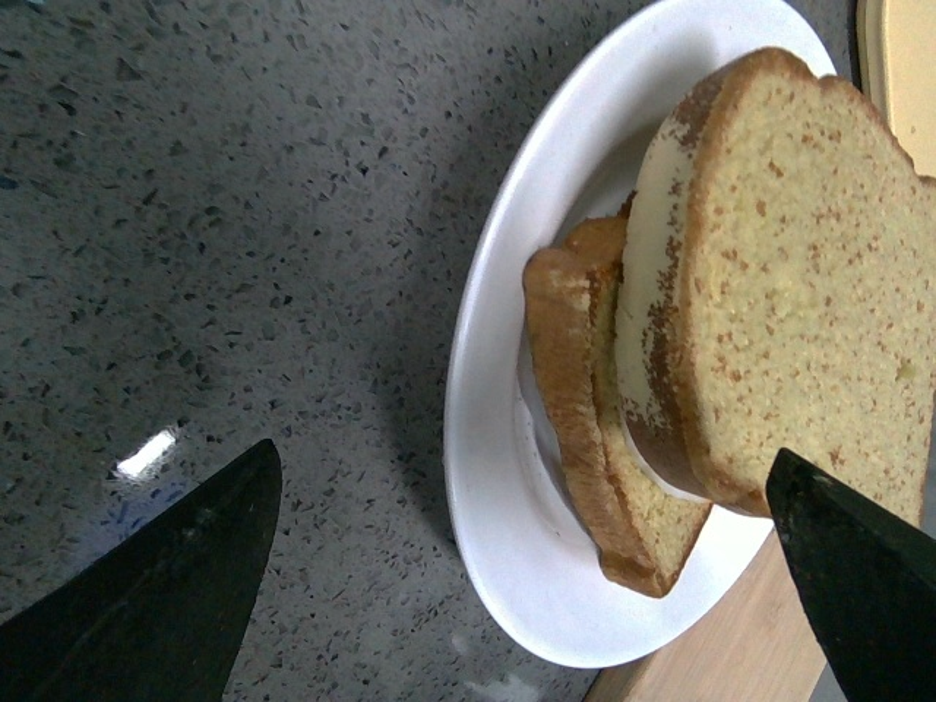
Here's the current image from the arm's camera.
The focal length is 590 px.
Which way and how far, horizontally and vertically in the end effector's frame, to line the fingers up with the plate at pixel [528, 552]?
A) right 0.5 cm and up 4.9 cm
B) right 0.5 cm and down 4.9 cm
B) right 0.5 cm and down 4.9 cm
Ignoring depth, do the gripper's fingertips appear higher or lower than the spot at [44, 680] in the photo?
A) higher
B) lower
A) higher
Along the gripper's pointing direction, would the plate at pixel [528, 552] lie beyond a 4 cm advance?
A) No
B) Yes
A) No
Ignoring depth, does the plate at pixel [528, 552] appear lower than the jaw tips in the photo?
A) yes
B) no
A) yes
